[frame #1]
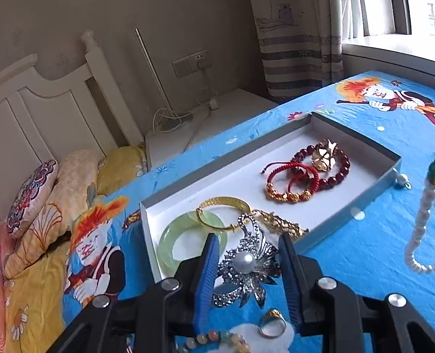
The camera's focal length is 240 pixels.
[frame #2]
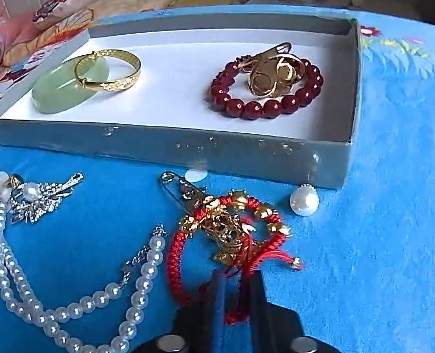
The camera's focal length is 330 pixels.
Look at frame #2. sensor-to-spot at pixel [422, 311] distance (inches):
4.2
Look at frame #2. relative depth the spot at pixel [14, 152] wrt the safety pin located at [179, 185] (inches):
2.3
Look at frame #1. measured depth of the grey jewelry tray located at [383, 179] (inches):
7.8
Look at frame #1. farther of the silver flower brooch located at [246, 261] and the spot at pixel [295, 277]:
silver flower brooch located at [246, 261]
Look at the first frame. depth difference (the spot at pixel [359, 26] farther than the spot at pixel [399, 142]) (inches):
13.1
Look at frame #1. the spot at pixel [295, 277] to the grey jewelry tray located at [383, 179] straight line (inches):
7.4
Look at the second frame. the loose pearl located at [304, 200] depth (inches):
5.7
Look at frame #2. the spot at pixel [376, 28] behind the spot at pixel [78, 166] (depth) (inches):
3.5
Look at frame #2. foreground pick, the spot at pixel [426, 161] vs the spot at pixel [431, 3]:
spot at pixel [426, 161]
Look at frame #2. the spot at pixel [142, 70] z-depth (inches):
11.1
